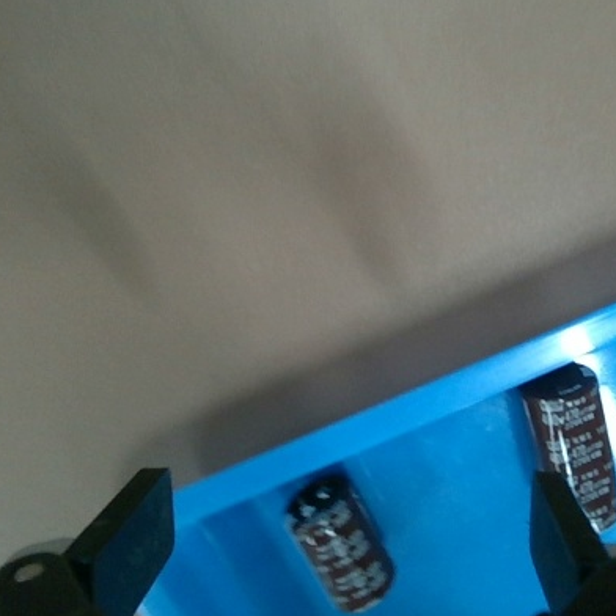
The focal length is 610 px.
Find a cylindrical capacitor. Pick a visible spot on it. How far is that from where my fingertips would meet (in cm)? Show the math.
Where the fingertips would meet: pixel (351, 504), depth: about 16.4 cm
Cylindrical capacitor: pixel (561, 399), depth: about 21.3 cm
Ahead = object depth - fingertip depth = 21.3 - 16.4 = 4.9 cm
Right of the fingertips: about 7.0 cm
Down from the fingertips: about -1.8 cm
Straight-line distance = sqrt(ahead^2 + right^2 + down^2) = sqrt(4.9^2 + 7.0^2 + (-1.8)^2) = 8.7 cm
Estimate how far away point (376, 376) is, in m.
0.243
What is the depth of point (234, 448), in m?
0.251
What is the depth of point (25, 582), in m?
0.101
